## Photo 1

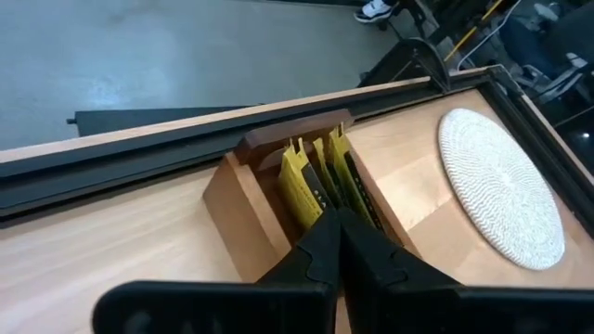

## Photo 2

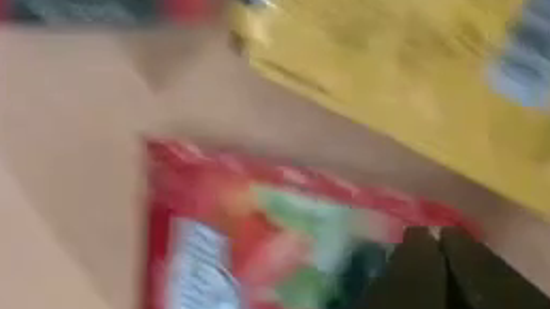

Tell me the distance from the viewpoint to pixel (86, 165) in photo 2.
Maybe 17cm.
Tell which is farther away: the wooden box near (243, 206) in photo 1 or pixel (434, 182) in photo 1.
Pixel (434, 182) in photo 1, by depth.
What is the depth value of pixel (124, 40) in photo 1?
I'd estimate 115cm.
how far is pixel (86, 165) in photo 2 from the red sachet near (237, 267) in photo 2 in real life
Approximately 5cm.
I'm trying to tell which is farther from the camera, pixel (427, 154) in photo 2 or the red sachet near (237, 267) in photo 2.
That would be the red sachet near (237, 267) in photo 2.
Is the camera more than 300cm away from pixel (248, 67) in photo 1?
No
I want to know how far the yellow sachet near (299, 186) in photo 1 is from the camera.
The camera is 14cm from the yellow sachet near (299, 186) in photo 1.
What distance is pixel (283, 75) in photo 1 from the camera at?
The depth is 148cm.
